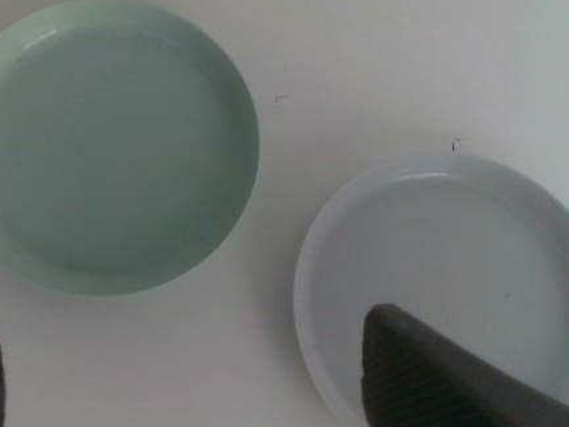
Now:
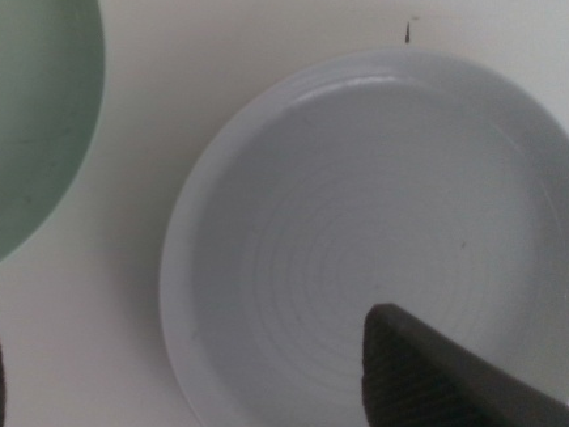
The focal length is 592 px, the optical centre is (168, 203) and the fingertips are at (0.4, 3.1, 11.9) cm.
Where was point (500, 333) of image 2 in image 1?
[542, 363]
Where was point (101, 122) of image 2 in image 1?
[255, 189]
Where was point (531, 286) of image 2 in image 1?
[562, 329]
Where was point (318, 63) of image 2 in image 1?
[393, 159]
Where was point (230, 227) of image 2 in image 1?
[338, 268]
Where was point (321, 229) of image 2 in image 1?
[402, 276]
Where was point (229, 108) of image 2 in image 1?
[333, 188]
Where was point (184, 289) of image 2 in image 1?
[308, 311]
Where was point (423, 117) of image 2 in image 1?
[469, 200]
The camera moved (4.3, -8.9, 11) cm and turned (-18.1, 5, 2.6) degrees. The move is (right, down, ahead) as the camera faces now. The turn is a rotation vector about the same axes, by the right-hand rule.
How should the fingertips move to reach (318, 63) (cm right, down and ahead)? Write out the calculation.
Match in image 1: (393, 159)
Lens distortion: small
Corrected for the turn = (393, 159) rotated by (18.1, -5, -2.6) degrees = (344, -46)
Disparity in y = -46 - 63 = -109 px
Pixels from centre = -46 - 203 = -249 px
Depth = (focal length × move down - pixels from centre × move ahead) / disparity = (592 × (-8.9) - (-249) × 11) / (-109) = (-5268.8 - (-2739)) / (-109) = -2529.8 / (-109) = 23.2 cm
Right of the camera = (x - centre x) × depth / focal length = (318 - 168) × 23.2 / 592 = 5.9 cm
Down from the camera = (y - centre y) × depth / focal length = (63 - 203) × 23.2 / 592 = -5.5 cm
From the fingertips = (right, down, depth) - fingertips = (5.9, -5.5, 23.2) - (0.4, 3.1, 11.9) = (5.5, -8.6, 11.3) cm
Between the fingers? no
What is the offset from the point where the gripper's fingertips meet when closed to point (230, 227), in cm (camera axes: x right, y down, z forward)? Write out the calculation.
Match in image 1: (338, 268)
Lens distortion: small
Corrected for the turn = (338, 268) rotated by (18.1, -5, -2.6) degrees = (284, 73)
Disparity in y = 73 - 227 = -154 px
Pixels from centre = 73 - 203 = -130 px
Depth = (focal length × move down - pixels from centre × move ahead) / disparity = (592 × (-8.9) - (-130) × 11) / (-154) = (-5268.8 - (-1430)) / (-154) = -3838.8 / (-154) = 24.9 cm
Right of the camera = (x - centre x) × depth / focal length = (230 - 168) × 24.9 / 592 = 2.6 cm
Down from the camera = (y - centre y) × depth / focal length = (227 - 203) × 24.9 / 592 = 1.0 cm
From the fingertips = (right, down, depth) - fingertips = (2.6, 1.0, 24.9) - (0.4, 3.1, 11.9) = (2.2, -2.1, 13.0) cm
Between the fingers? no
